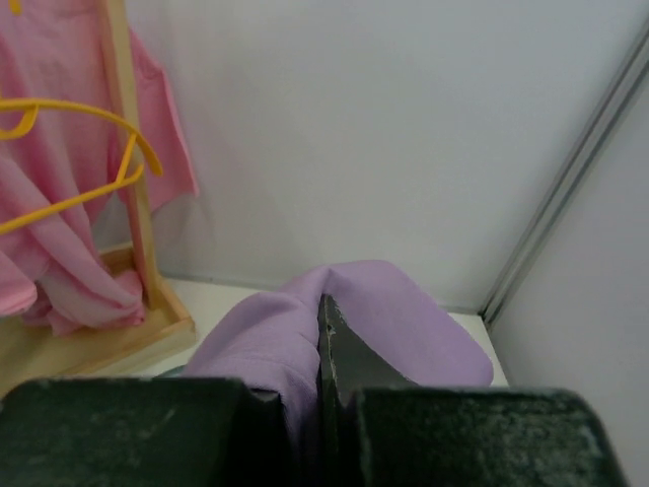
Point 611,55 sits 542 millimetres from the camera.
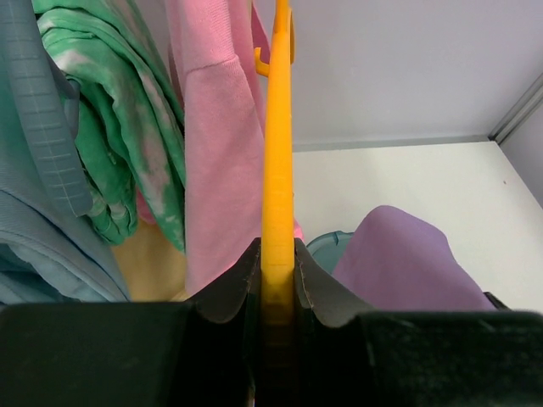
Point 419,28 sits 549 millimetres from the camera.
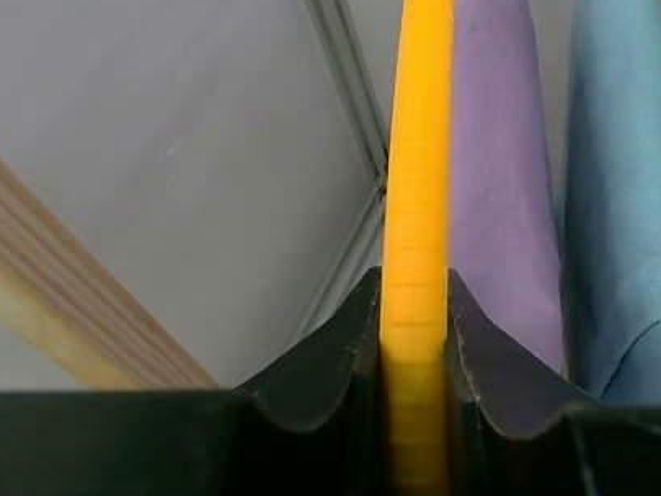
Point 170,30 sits 497 millimetres from the camera.
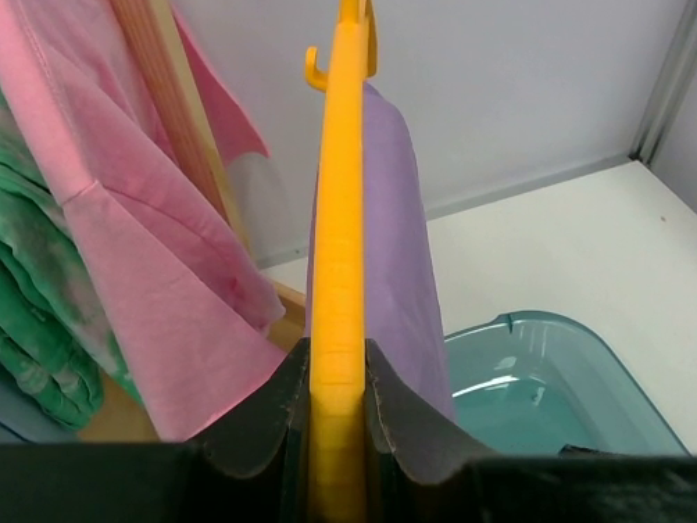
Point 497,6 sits 634 millimetres from the camera.
